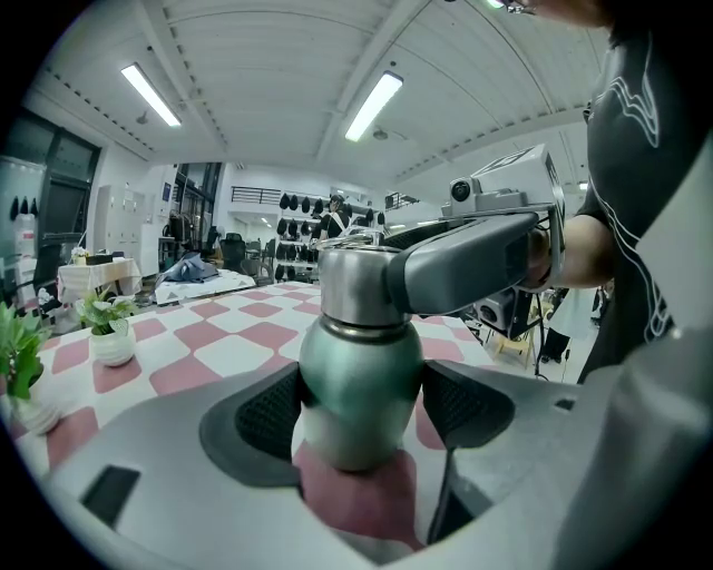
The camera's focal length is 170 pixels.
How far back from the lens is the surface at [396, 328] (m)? 0.066 metres
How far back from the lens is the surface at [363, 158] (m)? 2.922 metres
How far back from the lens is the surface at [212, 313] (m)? 0.262 metres
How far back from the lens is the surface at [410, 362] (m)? 0.067 metres
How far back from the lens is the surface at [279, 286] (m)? 0.531 metres
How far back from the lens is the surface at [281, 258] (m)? 2.630 metres
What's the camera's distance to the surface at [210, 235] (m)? 3.662 metres
